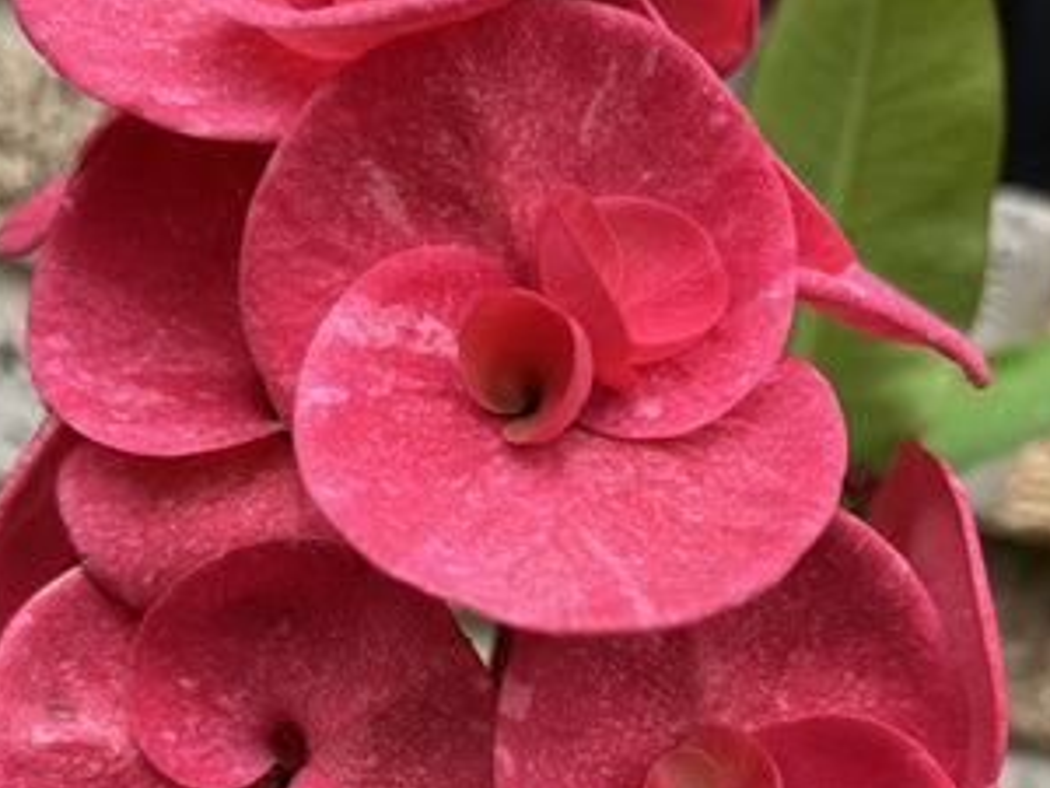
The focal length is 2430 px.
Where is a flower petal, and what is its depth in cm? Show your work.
Pixel: (561, 488)
Opposite edges: (302, 404), (806, 544)
Apparent size = √((806 − 302)² + (544 − 404)²) = 523 px
True size ≈ 4.2 cm
Depth = focal length × true size / apparent size = 2430 × 4.2 / 523 = 19.5 cm
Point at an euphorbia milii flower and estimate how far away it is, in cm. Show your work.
Pixel: (554, 323)
Opposite edges: (358, 64), (757, 590)
Apparent size = √((757 − 358)² + (590 − 64)²) = 660 px
True size ≈ 5.5 cm
Depth = focal length × true size / apparent size = 2430 × 5.5 / 660 = 20.2 cm
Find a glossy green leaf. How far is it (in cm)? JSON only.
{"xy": [887, 138], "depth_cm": 27.0}
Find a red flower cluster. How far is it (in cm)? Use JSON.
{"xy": [544, 457], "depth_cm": 19.9}
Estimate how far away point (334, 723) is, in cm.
20.7
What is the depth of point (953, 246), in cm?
27.0
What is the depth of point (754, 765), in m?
0.205
